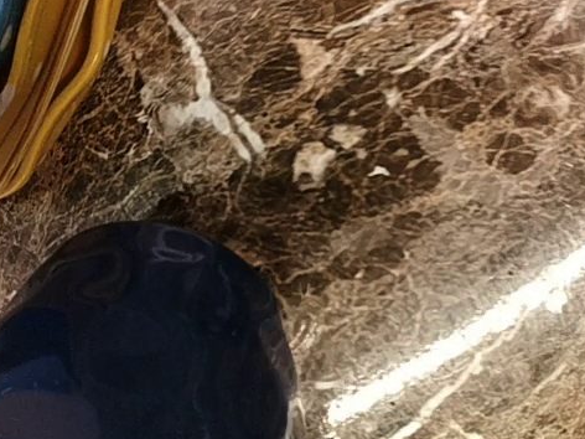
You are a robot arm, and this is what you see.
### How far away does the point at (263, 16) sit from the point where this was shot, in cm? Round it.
13

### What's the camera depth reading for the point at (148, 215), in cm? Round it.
15

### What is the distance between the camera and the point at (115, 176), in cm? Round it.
15

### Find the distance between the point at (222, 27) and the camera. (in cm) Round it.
14

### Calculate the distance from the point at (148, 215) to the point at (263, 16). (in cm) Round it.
8

